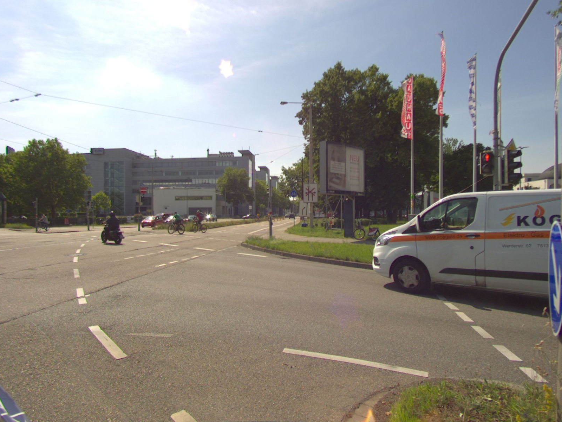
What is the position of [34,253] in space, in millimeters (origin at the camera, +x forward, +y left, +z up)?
(13026, 9436, -1577)

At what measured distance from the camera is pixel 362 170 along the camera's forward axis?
21.6 metres

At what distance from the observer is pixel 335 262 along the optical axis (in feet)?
36.5

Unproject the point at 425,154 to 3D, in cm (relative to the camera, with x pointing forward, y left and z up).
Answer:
(4307, -1739, 657)

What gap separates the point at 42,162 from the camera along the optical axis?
60.6 m

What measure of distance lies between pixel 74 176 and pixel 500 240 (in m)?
70.5

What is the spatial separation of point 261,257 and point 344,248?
3014mm

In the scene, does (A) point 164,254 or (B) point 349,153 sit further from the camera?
(B) point 349,153

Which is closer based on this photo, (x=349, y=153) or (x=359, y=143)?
(x=349, y=153)

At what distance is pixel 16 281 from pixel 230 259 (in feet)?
19.1

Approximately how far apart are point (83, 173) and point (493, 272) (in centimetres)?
7224

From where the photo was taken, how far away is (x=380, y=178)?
46.2 meters

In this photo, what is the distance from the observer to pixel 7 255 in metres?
12.1

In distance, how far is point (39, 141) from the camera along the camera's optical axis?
63185 mm

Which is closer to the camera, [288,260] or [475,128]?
[288,260]

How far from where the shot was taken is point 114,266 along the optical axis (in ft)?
31.8

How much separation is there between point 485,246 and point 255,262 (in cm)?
650

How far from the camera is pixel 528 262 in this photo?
5.74 metres

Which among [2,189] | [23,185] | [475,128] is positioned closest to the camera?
[475,128]

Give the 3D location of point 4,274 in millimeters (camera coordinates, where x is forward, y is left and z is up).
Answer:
(8247, 6719, -1498)

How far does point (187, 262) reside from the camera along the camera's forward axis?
35.5 feet

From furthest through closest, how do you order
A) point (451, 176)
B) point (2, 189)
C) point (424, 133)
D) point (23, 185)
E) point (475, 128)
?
point (23, 185)
point (2, 189)
point (424, 133)
point (451, 176)
point (475, 128)

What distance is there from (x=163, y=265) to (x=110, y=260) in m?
2.40
